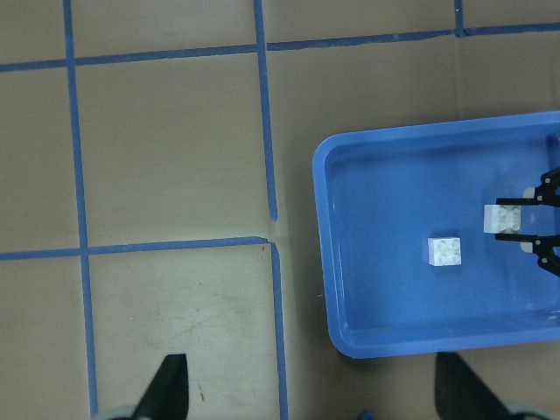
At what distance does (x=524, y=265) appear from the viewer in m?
0.503

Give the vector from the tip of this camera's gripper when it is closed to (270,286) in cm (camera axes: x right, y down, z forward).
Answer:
(-2.7, 3.7, 35.1)

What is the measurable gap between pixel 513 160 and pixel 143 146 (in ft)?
1.519

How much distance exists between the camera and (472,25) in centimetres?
50.4

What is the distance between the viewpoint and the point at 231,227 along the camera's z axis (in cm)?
51.3

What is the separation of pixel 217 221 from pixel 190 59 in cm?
20.7

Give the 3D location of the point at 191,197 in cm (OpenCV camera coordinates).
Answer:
(-11.5, -1.8, 51.4)

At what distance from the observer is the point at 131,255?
51.6 cm

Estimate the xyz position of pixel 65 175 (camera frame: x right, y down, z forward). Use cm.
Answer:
(-27.7, -4.6, 51.7)

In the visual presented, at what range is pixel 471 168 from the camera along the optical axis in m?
0.503

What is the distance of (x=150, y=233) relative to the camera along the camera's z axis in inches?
20.28

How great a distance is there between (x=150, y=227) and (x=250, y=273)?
5.48 inches

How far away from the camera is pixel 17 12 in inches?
20.31

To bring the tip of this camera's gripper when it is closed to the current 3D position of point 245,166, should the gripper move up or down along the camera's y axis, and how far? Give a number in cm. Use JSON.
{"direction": "up", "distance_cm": 11.4}

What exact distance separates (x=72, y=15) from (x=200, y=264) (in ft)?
1.172

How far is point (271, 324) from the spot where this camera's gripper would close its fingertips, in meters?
0.363

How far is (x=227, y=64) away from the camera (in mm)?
511

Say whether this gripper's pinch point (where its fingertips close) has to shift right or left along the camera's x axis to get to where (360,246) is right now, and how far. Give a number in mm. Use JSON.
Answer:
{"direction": "right", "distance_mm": 85}

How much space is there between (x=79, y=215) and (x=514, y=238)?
52.2 centimetres

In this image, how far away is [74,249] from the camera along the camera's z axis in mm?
517

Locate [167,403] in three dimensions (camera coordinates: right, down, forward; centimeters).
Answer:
(-3.4, 5.7, 11.9)

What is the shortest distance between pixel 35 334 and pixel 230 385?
259mm
